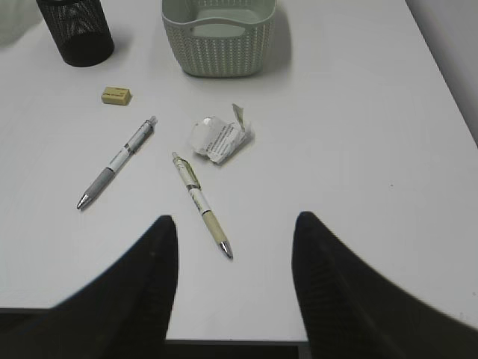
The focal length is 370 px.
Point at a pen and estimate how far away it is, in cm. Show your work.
Location: (146, 129)
Edges: (78, 209), (155, 119)
Span in pixels = √((155 − 78)² + (209 − 119)²) = 118 px
True span ≈ 14.5 cm
Distance from the camera = focal length × true span / span in pixels = 370 × 14.5 / 118 = 45.5 cm
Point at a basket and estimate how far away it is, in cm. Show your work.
Location: (219, 37)
Edges: (168, 38), (271, 38)
Span in pixels = 271 − 168 = 103 px
True span ≈ 13.4 cm
Distance from the camera = focal length × true span / span in pixels = 370 × 13.4 / 103 = 48.1 cm
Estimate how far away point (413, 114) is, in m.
0.466
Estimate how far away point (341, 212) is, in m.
0.383
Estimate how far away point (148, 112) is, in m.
0.480
